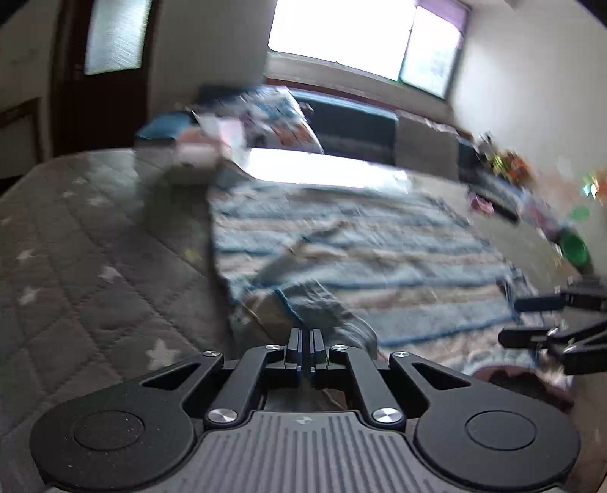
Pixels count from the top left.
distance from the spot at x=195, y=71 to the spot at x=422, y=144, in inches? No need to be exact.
My estimate is 66 in.
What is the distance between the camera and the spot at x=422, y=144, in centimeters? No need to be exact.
Approximately 182 cm.
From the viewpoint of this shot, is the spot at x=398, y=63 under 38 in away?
no
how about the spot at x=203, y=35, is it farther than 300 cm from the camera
no
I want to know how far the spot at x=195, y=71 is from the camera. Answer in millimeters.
1403 mm.
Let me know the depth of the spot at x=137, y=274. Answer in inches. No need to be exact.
It's roughly 8 in from the lens.
